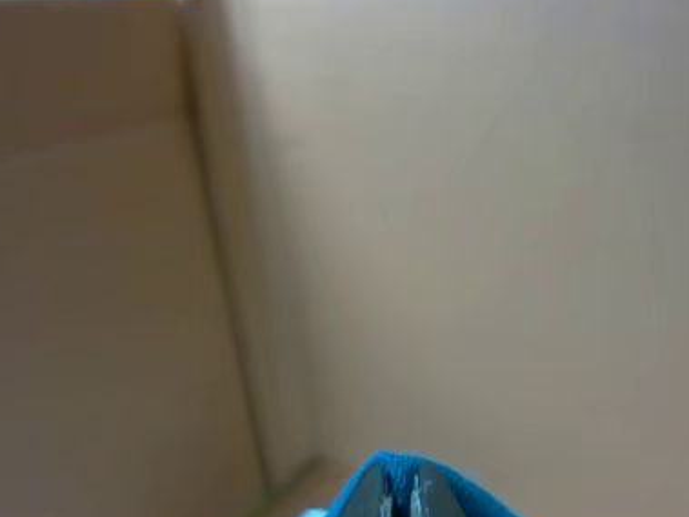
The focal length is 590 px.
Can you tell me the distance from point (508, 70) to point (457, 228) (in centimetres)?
18.8

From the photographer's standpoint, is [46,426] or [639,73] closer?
[639,73]

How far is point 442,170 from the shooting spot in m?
0.666

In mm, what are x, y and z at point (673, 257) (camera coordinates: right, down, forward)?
(319, -2, 541)

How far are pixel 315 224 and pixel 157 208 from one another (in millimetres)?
202

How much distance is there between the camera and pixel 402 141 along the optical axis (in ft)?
2.244

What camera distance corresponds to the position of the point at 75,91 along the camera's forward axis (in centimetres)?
67.4

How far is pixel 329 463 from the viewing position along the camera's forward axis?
1041 millimetres

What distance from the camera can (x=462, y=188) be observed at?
65.9 centimetres

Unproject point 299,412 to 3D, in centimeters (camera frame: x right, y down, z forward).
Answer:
(-7.5, 26.1, 100.8)

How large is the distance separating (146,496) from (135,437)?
0.087 m

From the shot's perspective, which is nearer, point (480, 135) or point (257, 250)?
point (480, 135)

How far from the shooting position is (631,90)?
51.3 centimetres

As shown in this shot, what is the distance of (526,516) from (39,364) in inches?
25.68

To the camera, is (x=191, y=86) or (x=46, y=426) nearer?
(x=46, y=426)

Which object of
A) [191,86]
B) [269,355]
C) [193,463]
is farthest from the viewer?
[269,355]

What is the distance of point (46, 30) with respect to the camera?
645 millimetres

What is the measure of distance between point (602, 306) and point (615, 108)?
209 mm

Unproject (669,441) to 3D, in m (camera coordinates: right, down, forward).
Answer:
(0.366, 0.206, 0.619)

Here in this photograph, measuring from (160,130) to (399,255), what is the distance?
331 millimetres

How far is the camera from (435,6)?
60.0 cm

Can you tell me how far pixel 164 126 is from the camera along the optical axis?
76.1cm

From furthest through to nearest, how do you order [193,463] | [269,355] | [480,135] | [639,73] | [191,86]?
1. [269,355]
2. [193,463]
3. [191,86]
4. [480,135]
5. [639,73]
